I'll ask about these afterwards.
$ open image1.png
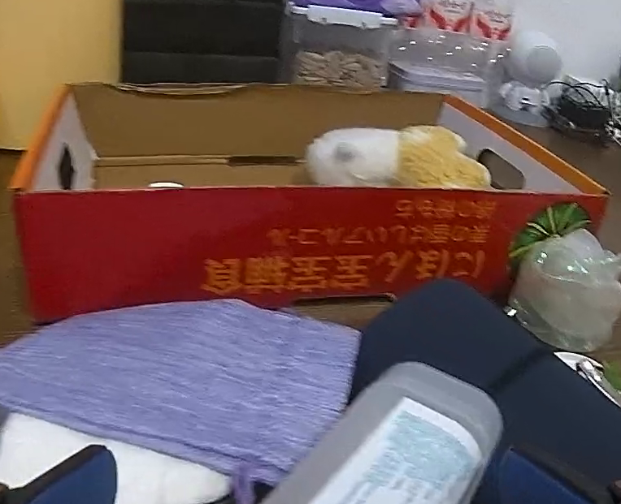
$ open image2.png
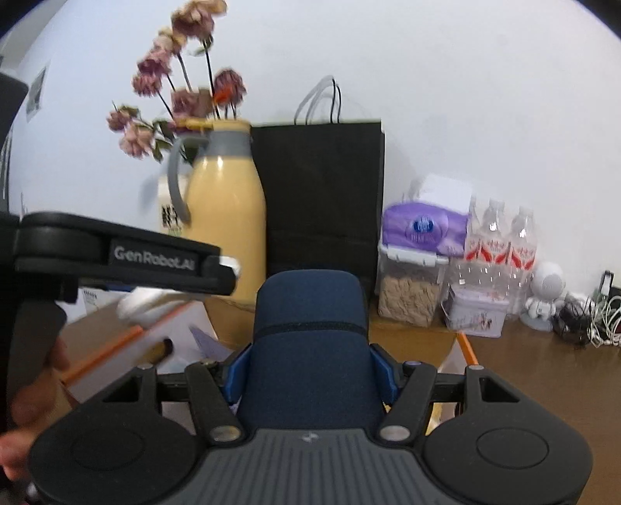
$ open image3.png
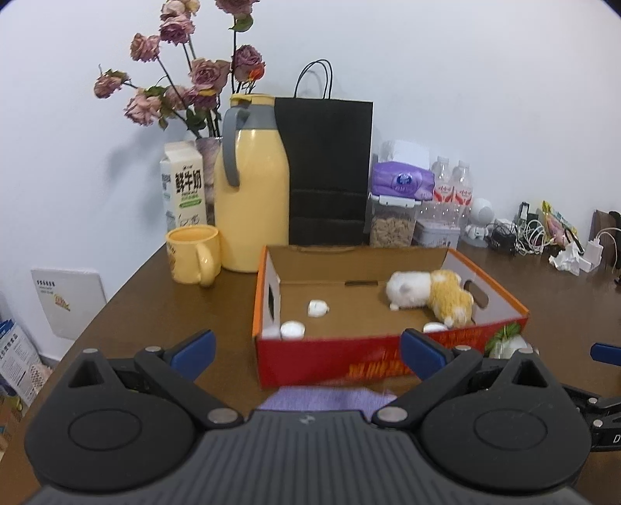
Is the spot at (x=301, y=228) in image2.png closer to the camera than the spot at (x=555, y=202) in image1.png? No
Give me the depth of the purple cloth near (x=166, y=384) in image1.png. Roughly 20.1 centimeters
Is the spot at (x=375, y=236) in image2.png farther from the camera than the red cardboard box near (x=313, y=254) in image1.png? Yes
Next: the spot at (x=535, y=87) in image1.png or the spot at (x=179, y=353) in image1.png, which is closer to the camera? The spot at (x=179, y=353) in image1.png
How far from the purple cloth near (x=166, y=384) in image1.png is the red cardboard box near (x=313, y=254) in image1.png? Roughly 11.7 centimeters
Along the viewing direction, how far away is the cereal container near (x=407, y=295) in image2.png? Roughly 44.4 centimeters
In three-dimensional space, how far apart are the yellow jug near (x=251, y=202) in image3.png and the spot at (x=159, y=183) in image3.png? Roughly 39.5 centimeters
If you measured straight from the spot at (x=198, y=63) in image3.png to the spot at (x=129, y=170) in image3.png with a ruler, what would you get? Roughly 41.5 centimeters
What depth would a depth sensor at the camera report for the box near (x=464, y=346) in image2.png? Roughly 26.1 centimeters
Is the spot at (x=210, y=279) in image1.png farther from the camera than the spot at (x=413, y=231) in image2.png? No
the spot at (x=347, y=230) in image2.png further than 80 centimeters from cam No
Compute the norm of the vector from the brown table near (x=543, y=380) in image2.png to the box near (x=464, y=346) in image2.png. Roughly 18.5 centimeters
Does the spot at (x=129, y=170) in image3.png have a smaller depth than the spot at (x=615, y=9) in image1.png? Yes
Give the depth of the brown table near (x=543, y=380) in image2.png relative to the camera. Roughly 28.7 centimeters
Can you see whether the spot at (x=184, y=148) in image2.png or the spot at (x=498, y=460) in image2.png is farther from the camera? The spot at (x=184, y=148) in image2.png
